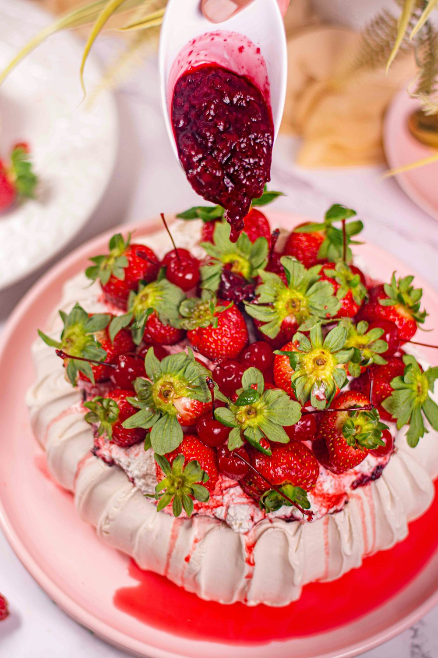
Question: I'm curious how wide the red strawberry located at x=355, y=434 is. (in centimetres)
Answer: About 3.5 cm, judging by the image.

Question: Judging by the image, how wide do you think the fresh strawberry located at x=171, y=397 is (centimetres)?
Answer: 3.3 cm or so.

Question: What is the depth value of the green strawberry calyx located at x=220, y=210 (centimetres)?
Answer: It's about 42.1 cm away.

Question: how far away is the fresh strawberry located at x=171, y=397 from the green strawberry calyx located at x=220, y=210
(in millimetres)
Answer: Estimated: 101 mm.

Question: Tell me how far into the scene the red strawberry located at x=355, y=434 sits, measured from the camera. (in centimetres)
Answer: Close to 36.7 cm.

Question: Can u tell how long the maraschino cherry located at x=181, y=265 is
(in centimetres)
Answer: It measures roughly 3.8 cm.

